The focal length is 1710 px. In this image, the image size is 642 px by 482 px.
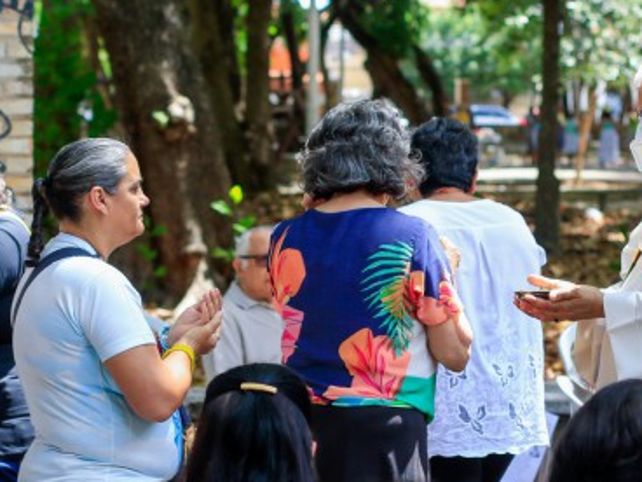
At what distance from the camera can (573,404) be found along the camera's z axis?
6.57 metres

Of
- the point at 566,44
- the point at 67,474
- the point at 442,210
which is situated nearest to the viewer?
the point at 67,474

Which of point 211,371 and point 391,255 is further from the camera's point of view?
point 211,371

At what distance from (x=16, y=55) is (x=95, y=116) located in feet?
5.93

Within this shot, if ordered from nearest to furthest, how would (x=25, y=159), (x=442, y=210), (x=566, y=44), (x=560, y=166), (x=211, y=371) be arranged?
1. (x=442, y=210)
2. (x=211, y=371)
3. (x=25, y=159)
4. (x=566, y=44)
5. (x=560, y=166)

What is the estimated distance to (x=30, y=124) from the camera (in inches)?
355

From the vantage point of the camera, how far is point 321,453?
176 inches

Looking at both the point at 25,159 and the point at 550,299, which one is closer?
the point at 550,299

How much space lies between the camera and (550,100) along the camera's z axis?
49.4ft

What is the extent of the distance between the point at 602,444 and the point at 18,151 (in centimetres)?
634

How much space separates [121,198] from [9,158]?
4800mm

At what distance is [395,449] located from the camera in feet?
14.7

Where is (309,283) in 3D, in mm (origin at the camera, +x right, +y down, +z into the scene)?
(-30, 112, 4483)

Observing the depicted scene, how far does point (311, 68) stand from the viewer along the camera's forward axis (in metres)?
18.4

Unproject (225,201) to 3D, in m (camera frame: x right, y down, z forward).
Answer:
(-0.59, -0.24, 10.70)

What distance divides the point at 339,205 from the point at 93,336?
824mm

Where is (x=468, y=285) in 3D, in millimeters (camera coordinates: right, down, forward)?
(471, 142, 5464)

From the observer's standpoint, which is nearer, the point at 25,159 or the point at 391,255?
the point at 391,255

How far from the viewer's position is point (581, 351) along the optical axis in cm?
513

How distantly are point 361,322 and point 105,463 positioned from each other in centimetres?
76

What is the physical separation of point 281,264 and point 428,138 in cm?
107

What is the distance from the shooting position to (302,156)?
462cm

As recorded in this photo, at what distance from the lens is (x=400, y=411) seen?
4.49 meters
